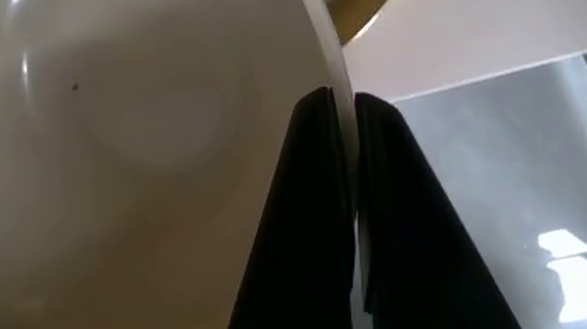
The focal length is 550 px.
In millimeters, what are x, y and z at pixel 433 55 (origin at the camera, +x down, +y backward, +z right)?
(-49, -240, 63)

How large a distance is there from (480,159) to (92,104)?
537 millimetres

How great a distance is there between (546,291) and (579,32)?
51.1 cm

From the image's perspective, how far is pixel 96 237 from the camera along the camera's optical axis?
0.191m

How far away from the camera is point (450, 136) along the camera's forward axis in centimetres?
64.6

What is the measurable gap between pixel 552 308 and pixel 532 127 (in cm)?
21.9

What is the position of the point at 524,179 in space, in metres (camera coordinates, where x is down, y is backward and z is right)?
(0.017, -0.638, 0.271)

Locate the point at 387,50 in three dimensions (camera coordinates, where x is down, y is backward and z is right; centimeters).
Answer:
(-5.2, -24.3, 4.2)

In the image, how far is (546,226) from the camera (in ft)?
2.109

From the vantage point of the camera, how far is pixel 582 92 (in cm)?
60.8

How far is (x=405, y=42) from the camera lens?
241mm

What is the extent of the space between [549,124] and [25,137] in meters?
0.580

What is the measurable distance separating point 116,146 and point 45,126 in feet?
0.084

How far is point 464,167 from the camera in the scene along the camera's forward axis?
2.130 feet

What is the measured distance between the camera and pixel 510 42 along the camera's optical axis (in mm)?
232

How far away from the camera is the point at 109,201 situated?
0.639 ft

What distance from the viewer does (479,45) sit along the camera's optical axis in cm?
23.6

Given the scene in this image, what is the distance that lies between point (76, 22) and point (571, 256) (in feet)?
2.063
